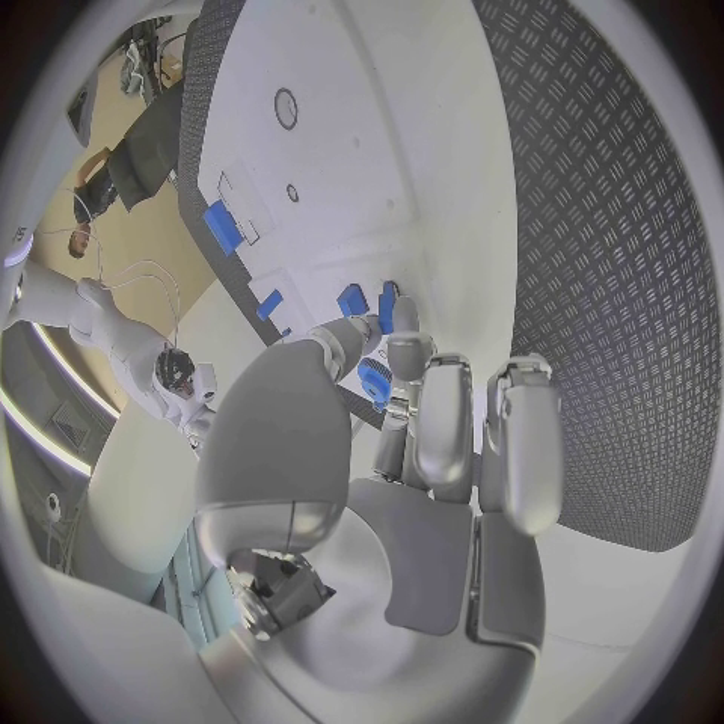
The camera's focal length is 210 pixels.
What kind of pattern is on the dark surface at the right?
It has a repeating pattern of short, light dashes in small groups that alternate direction.

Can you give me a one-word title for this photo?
Robotics

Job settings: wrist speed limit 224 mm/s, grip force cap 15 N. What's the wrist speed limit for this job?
224 mm/s

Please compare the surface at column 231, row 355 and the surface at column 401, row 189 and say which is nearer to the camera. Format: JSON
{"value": "surface at column 401, row 189"}

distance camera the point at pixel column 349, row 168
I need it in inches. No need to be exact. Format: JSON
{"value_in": 4}

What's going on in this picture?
A grey and silver robot hand reaches toward small blue pieces on a white surface, with another robot arm and a person in the background.

